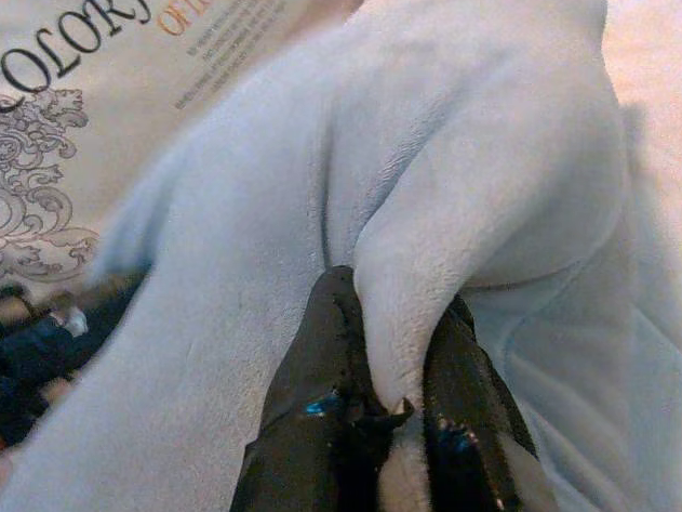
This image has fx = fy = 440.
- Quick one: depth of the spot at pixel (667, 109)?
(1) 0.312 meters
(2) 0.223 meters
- 1
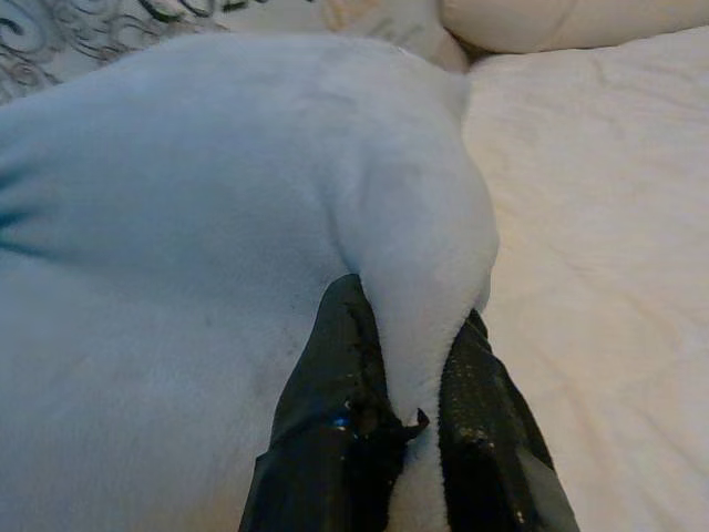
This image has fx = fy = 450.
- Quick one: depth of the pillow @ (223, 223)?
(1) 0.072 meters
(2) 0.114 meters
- 2
